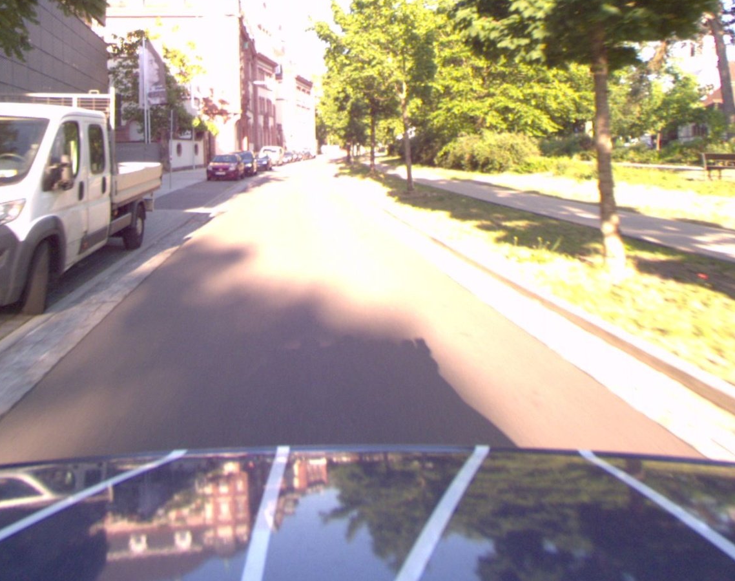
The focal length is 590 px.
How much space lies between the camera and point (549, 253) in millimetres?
9750

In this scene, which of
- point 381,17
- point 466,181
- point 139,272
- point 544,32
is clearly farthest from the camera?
point 466,181

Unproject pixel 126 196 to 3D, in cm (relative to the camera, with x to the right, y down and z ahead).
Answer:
(-364, -135, 837)

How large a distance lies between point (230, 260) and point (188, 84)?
50703 mm

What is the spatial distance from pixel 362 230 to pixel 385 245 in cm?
202

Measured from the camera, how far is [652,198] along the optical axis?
15.5m

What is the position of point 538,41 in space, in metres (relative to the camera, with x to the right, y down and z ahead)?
(1.76, -2.57, 6.01)

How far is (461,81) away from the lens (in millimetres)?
33047

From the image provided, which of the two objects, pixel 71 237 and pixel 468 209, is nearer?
pixel 71 237

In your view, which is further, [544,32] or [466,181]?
[466,181]

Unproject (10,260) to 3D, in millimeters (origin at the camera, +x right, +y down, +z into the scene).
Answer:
(-3133, -223, 4840)

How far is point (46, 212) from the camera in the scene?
17.9 ft

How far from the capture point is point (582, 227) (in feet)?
39.3

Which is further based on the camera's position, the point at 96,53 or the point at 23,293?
the point at 96,53

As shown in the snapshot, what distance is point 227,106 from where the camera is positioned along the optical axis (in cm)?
5387

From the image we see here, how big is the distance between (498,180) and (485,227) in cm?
1379

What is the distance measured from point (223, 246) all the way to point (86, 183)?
12.4 ft

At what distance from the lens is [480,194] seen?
19.3 m

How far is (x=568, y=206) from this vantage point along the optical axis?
50.8 feet

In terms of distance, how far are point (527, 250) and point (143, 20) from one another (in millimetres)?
53282

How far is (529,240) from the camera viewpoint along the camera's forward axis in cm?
1073

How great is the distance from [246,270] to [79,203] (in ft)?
8.60

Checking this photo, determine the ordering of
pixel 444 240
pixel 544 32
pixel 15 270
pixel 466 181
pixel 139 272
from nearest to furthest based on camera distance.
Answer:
pixel 15 270
pixel 544 32
pixel 139 272
pixel 444 240
pixel 466 181
